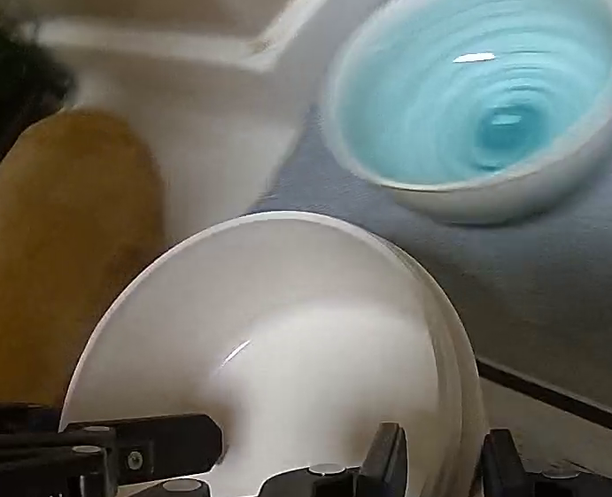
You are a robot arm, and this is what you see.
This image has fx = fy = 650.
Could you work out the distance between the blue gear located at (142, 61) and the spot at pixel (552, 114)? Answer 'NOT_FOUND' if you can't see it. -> NOT_FOUND
Find the blue bowl. Give the pixel, then the depth in mm. Answer 'NOT_FOUND' if you can't see it. -> (484, 106), 285 mm
